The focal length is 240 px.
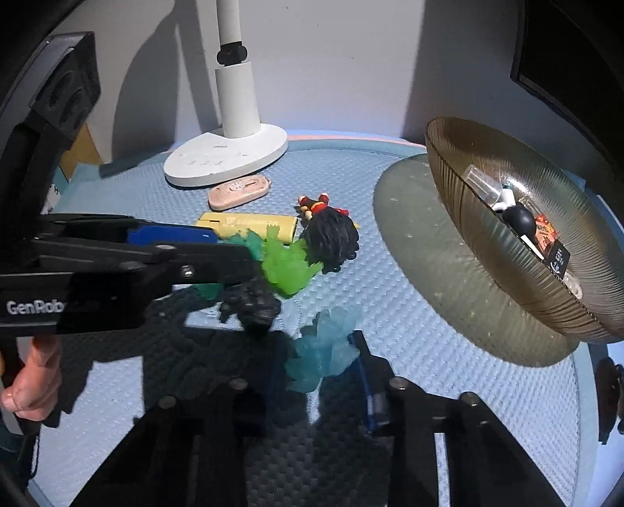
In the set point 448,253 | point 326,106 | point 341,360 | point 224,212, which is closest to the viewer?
point 341,360

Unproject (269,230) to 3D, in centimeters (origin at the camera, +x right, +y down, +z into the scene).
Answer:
(-2.9, -2.8, 15.0)

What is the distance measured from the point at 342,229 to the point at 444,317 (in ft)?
0.28

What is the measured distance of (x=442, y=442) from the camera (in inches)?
3.57

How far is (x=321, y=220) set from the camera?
14.6 centimetres

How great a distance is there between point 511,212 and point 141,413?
317mm

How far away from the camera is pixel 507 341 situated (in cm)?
12.3

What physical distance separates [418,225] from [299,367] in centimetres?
14.6

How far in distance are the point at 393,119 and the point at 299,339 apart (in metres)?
0.34

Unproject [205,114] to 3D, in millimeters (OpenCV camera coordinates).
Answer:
(-177, -261, 297)

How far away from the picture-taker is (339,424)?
10.3cm

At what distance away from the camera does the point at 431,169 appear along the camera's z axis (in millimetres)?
151

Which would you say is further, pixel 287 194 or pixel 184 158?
pixel 184 158

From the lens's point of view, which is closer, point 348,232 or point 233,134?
point 348,232

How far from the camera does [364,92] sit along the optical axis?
0.863 ft

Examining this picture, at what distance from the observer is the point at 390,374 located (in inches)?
3.46

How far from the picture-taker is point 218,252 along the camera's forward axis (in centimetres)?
10.4

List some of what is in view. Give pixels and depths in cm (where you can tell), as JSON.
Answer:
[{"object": "ribbed amber glass bowl", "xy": [488, 250]}, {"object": "pale blue toy", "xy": [324, 343], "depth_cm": 11.8}]
